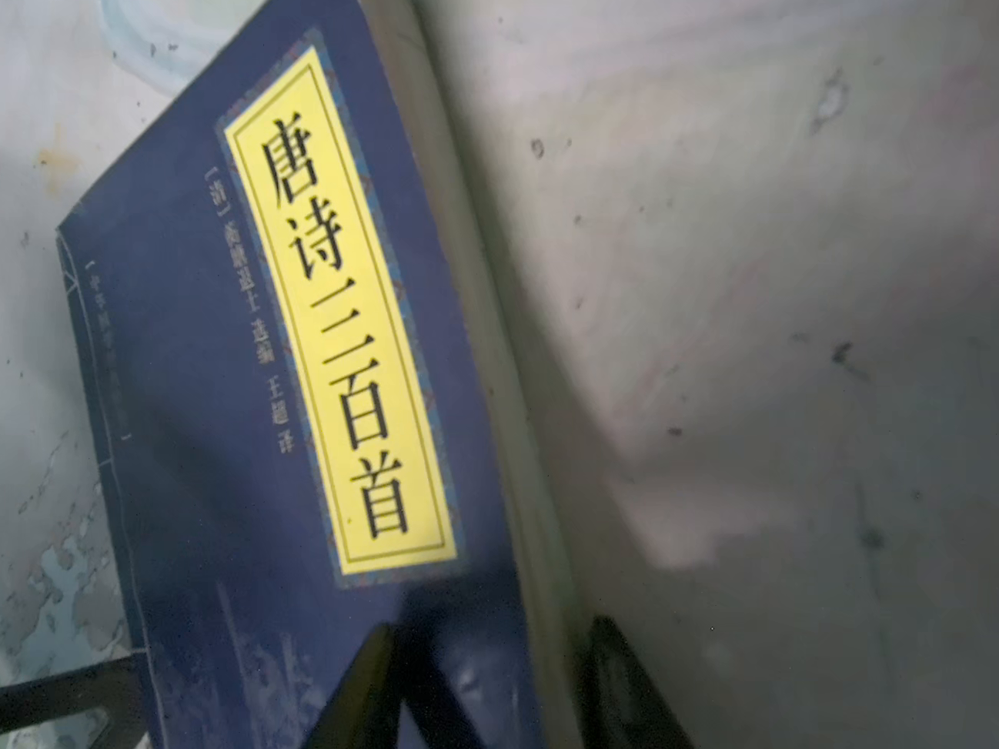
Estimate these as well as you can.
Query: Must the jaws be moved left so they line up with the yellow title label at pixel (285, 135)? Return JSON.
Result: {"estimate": true}
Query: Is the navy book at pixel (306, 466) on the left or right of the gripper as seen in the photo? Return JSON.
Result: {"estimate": "left"}
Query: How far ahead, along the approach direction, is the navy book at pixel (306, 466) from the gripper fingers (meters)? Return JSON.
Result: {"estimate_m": 0.022}
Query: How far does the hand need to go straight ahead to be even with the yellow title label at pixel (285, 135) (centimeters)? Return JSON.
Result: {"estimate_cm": 4.8}
